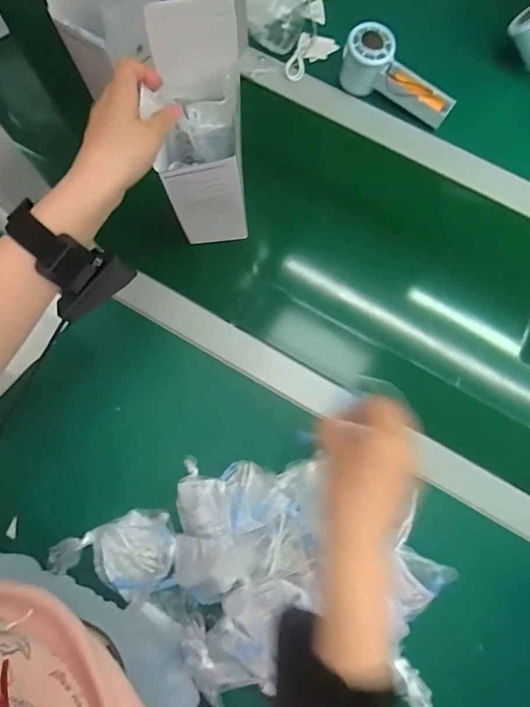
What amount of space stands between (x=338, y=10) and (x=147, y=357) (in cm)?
55.4

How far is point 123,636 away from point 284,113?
0.62 metres

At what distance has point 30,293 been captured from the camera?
1.068 ft

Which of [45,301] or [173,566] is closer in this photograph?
[45,301]

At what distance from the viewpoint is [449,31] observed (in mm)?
656

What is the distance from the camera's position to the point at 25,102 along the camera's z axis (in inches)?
28.31

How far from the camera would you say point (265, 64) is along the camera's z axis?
1.995ft

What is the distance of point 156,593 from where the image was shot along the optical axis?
46.4 cm

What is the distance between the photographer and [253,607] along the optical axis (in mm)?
405

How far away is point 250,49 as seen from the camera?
2.016ft

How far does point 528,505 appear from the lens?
1.604ft

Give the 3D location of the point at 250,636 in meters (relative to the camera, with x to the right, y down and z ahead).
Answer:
(-0.013, 0.254, 0.405)

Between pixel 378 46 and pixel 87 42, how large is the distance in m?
0.34

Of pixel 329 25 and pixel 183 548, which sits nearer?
pixel 183 548

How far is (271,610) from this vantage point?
0.40 meters

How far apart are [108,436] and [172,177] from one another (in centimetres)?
28.5

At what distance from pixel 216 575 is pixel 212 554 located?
0.02 m

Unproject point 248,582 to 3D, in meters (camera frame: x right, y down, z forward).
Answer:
(-0.014, 0.206, 0.408)

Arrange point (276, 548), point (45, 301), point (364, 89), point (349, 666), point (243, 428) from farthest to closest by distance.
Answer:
point (364, 89) > point (243, 428) > point (276, 548) > point (45, 301) > point (349, 666)

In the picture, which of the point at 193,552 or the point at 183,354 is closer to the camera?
the point at 193,552

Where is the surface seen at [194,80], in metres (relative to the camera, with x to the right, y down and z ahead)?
(-0.061, -0.236, 0.390)

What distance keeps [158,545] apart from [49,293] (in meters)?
0.28

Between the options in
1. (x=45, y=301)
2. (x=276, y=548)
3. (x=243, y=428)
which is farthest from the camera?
(x=243, y=428)
